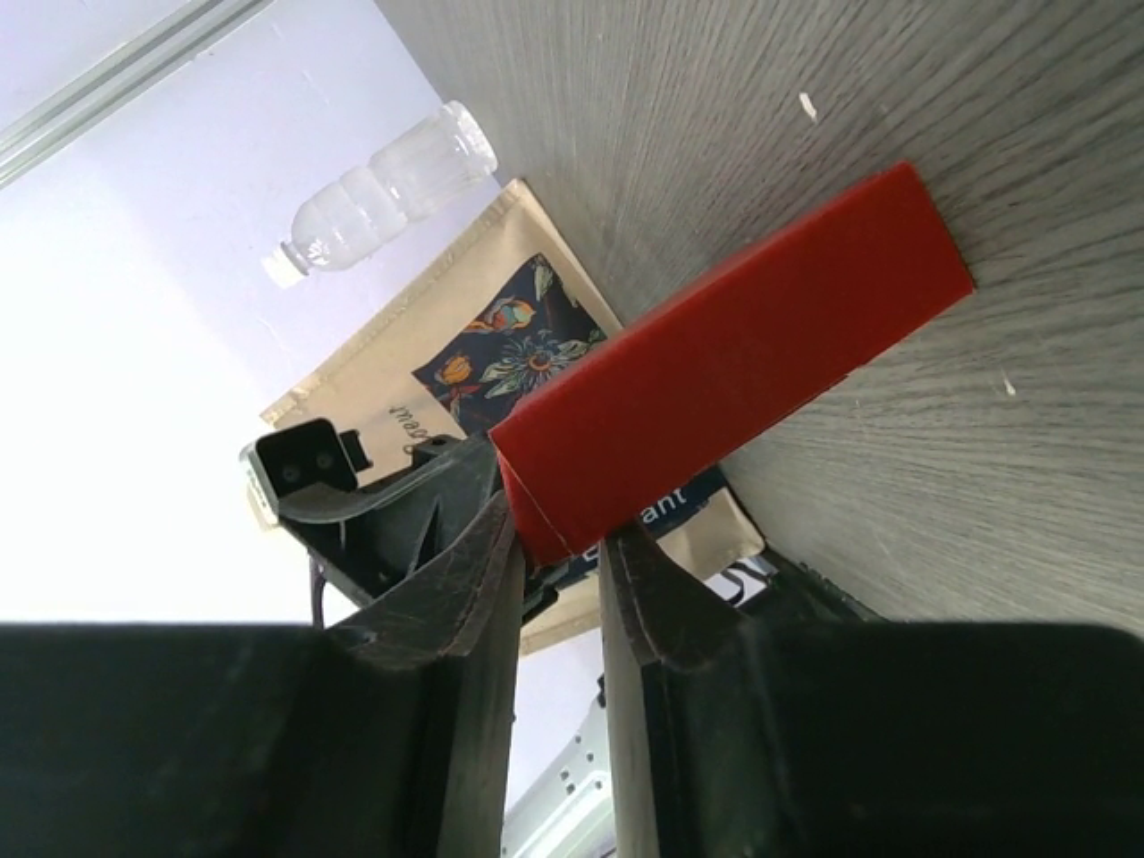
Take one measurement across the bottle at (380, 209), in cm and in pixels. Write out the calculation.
Physical size ≈ 5.8 cm
Opposite edges: (353, 170), (397, 233)
Apparent size = √((397 − 353)² + (233 − 170)²) = 77 px
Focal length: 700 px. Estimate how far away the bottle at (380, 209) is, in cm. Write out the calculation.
Distance = focal length × physical size ÷ apparent size = 700 × 5.8 ÷ 77 = 52.7 cm
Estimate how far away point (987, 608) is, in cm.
20.2
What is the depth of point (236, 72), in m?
0.750
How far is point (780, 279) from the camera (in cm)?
11.6
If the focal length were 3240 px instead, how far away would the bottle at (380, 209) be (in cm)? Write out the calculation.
Distance = focal length × physical size ÷ apparent size = 3240 × 5.8 ÷ 77 = 244.1 cm
